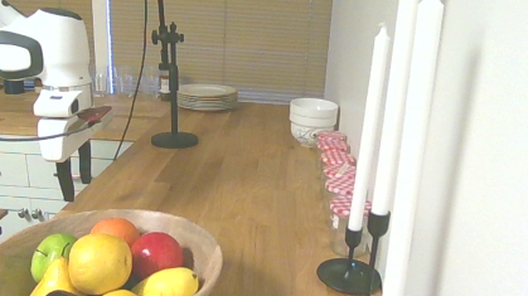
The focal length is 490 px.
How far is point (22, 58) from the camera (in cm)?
84.3
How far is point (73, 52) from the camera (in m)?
0.862
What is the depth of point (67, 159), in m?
0.904
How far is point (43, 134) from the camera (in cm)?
84.8
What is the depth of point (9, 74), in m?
0.857
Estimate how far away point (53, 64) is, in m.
0.861
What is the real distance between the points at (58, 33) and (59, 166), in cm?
23.9
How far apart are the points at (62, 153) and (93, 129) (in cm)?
16.4
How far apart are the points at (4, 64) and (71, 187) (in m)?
0.245
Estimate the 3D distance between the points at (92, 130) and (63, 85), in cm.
15.3
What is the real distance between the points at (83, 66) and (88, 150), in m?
0.196
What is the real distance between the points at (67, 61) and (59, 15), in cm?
7.6
